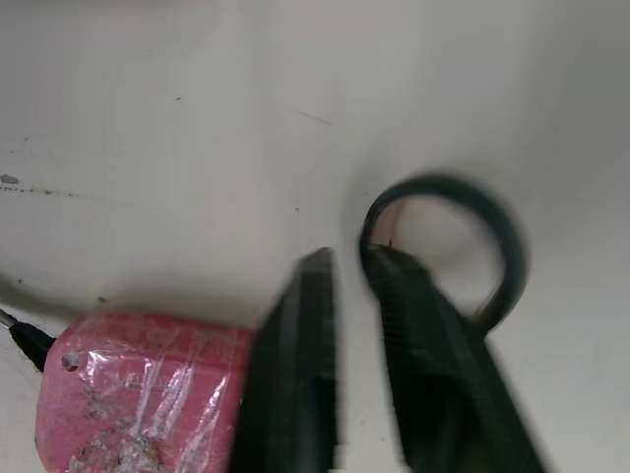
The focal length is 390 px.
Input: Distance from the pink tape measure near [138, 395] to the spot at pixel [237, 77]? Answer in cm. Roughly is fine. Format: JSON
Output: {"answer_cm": 9}
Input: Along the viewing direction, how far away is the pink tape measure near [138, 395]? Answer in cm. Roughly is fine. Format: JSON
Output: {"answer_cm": 11}
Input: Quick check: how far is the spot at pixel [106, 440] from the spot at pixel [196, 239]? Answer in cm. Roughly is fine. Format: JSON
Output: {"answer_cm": 6}
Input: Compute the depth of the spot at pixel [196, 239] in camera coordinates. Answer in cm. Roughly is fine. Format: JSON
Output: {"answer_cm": 11}
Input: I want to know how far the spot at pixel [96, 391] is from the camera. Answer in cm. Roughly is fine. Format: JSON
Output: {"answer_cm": 11}
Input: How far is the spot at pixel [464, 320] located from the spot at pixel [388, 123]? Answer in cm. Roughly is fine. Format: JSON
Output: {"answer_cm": 5}
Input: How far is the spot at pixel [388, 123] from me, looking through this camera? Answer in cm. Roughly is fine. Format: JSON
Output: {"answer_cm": 10}
